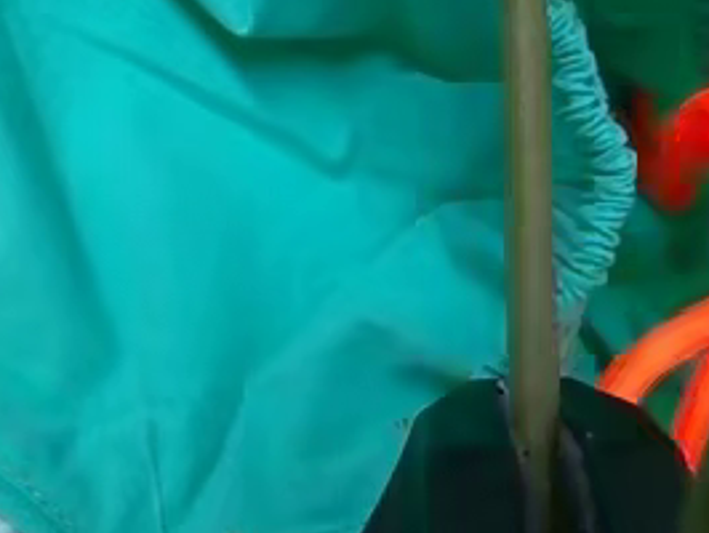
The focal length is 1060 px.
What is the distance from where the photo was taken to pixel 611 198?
106 mm

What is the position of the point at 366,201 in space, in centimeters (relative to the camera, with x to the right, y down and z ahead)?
(0.2, -0.8, 13.9)

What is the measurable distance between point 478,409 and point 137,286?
0.217ft

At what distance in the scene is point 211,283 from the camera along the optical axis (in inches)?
5.38

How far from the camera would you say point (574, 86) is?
102 millimetres

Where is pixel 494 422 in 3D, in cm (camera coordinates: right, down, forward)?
(1.1, 1.2, 8.0)

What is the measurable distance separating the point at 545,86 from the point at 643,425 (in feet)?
0.096

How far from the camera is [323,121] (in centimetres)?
14.2

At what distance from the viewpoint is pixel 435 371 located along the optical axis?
12.0 centimetres

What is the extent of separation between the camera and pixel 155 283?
5.36 inches

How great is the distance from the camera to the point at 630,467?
2.87 inches

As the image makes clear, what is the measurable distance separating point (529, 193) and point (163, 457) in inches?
2.53

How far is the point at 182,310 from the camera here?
13.6 centimetres

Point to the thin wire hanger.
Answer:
(518, 70)

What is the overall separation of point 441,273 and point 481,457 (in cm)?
5.5
